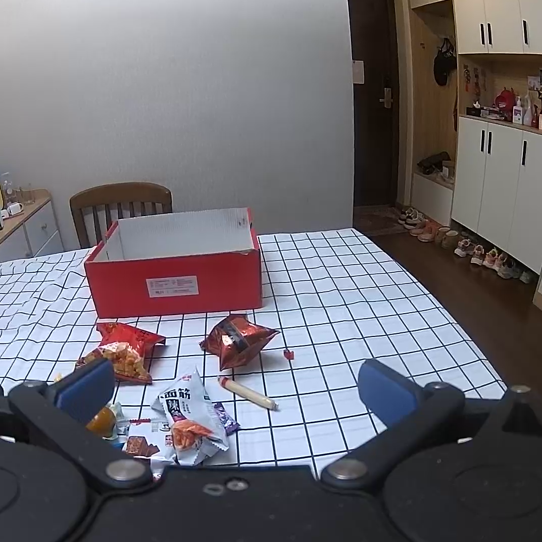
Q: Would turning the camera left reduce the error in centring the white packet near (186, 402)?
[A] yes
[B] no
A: A
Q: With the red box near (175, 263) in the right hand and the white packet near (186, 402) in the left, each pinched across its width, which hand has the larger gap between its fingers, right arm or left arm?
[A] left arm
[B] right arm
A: B
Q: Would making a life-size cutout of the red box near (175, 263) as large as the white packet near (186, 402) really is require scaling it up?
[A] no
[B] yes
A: A
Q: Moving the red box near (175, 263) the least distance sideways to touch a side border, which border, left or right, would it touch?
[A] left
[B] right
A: A
